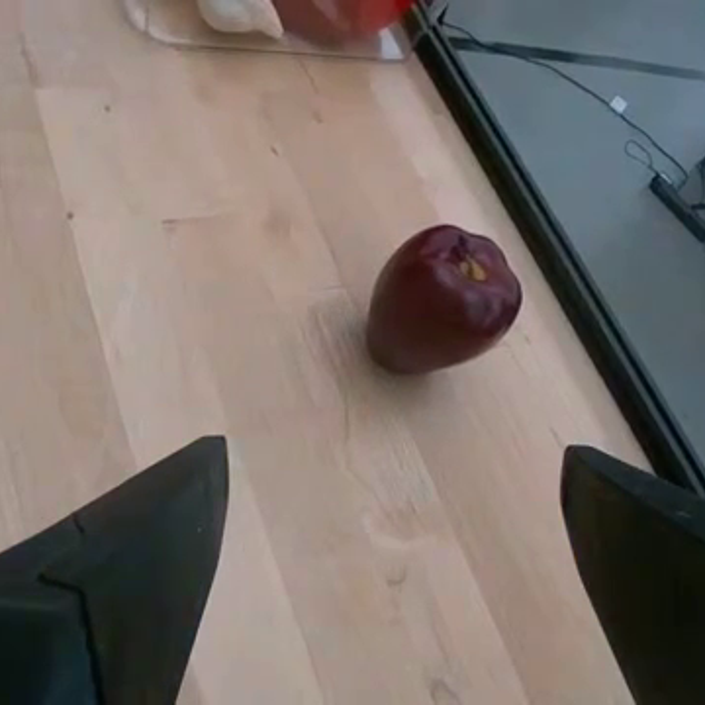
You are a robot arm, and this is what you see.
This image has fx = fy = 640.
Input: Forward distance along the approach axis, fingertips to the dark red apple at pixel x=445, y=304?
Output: roughly 7.6 in
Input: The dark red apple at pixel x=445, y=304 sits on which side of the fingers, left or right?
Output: right
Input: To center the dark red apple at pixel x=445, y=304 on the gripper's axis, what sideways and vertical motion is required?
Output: 1.4 in right, 1.1 in down
